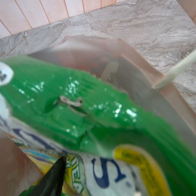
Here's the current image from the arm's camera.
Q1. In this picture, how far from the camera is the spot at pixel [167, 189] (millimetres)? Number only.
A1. 52

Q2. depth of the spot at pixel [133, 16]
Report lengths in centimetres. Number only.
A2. 43.7

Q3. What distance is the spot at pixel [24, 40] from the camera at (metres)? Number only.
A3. 0.416

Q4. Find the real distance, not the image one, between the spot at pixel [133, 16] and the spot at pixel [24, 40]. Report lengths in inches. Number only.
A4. 16.8

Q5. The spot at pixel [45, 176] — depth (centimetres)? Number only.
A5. 7.3

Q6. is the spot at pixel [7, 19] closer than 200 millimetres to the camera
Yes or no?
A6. no

